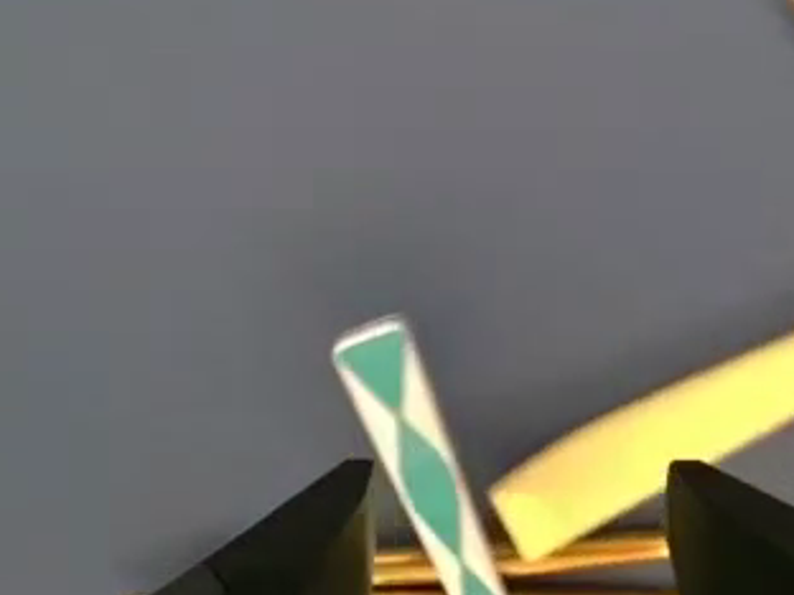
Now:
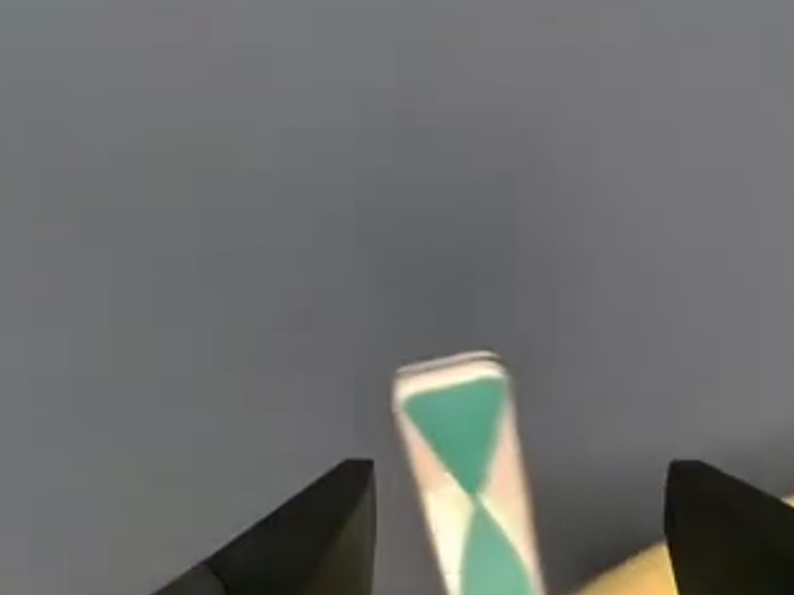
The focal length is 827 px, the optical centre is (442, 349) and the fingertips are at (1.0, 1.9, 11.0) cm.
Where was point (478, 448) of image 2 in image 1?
[394, 378]
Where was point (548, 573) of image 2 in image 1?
[464, 463]
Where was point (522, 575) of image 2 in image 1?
[445, 467]
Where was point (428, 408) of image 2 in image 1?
[354, 356]
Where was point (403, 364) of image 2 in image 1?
[342, 330]
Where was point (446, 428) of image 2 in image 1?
[369, 368]
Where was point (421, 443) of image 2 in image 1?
[354, 381]
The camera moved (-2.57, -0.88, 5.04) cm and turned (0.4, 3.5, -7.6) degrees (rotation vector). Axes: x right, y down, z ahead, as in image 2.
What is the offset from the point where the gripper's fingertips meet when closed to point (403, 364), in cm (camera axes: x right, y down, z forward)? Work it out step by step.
Match in image 1: (342, 330)
Lens distortion: small
With the camera's turn undone = (342, 330) rotated by (-0.4, -3.5, 7.6) degrees = (294, 319)
Parallax in x = 294 − 403 = -109 px
Pixels from centre = 294 − 442 = -148 px
Depth = (focal length × move right − pixels from centre × move ahead) / parallax = (827 × (-2.57) − (-148) × 5.04) / (-109) = (-2125.39 − (-745.92)) / (-109) = -1379.47 / (-109) = 12.7 cm
Right of the camera = (x − centre x) × depth / focal length = (403 − 442) × 12.7 / 827 = -0.6 cm
Down from the camera = (y − centre y) × depth / focal length = (364 − 349) × 12.7 / 827 = 0.2 cm
From the fingertips = (right, down, depth) − fingertips = (-0.6, 0.2, 12.7) − (1.0, 1.9, 11.0) = (-1.6, -1.7, 1.7) cm
Between the fingers? no
